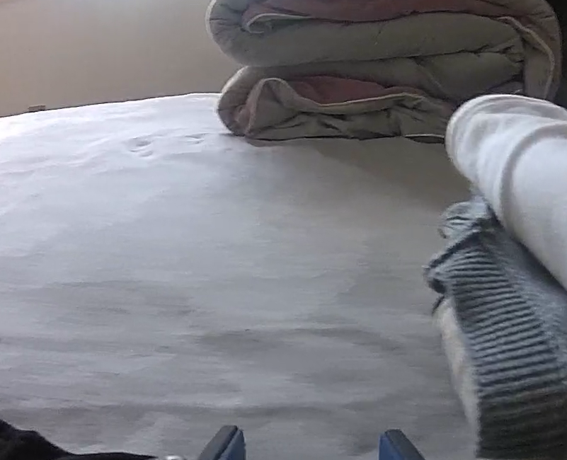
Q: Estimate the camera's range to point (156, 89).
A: 83.9 inches.
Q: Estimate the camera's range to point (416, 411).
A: 8.2 inches.
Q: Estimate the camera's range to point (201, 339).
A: 10.4 inches.
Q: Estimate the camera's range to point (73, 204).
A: 19.1 inches.
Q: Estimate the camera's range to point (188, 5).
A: 80.4 inches.
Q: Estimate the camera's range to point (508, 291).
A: 5.5 inches.
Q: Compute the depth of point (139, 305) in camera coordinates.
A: 11.8 inches.
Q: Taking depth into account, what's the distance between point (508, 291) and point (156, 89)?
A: 85.4 inches.
